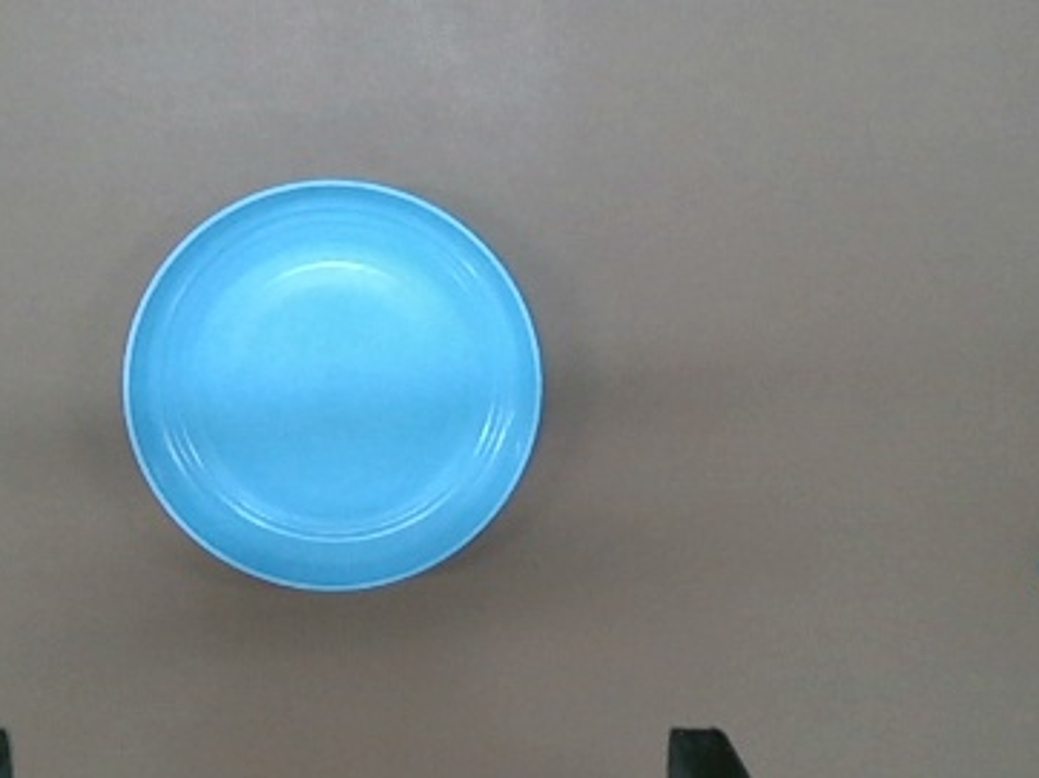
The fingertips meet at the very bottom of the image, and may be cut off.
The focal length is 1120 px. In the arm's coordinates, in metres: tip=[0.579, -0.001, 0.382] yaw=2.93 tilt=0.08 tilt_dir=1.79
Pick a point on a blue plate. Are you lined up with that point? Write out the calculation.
Blue plate: at (331, 357)
Spot straight below the gripper: (366, 337)
Offset right in the picture ≈ -0.018 m
Offset up in the picture ≈ -0.009 m
Picture right, in the arm's axes = (cos(yaw), sin(yaw)) = (cos(2.93), sin(2.93)) = (-0.978, 0.210)
Picture up, in the arm's axes = (-sin(yaw), cos(yaw)) = (-0.210, -0.978)
Move = offset right × picture right + offset up × picture up = -0.018 × (-0.978, 0.210) + (-0.009) × (-0.210, -0.978) = (0.019, 0.005) m
New position = tip + move = (0.579, -0.001) + (0.019, 0.005) = (0.598, 0.004) m
Length of the move = √(0.019² + 0.005²) = 0.01965 m
Lined up (within 0.02 m)? 0.01965 < 0.02, so yes
